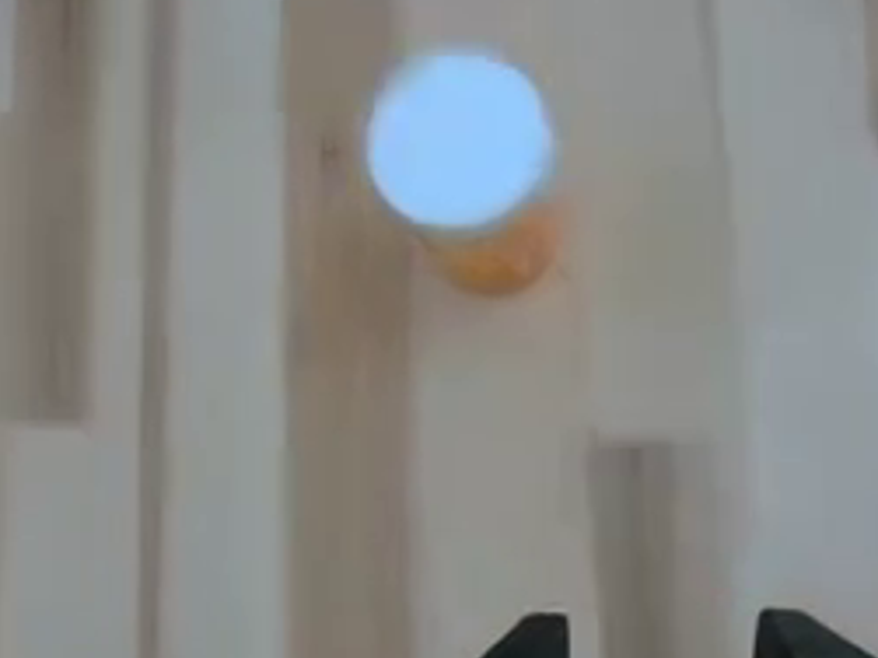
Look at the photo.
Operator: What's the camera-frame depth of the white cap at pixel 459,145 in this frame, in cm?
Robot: Depth: 27.4 cm.
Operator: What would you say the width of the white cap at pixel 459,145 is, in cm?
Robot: About 4.5 cm, judging by the image.
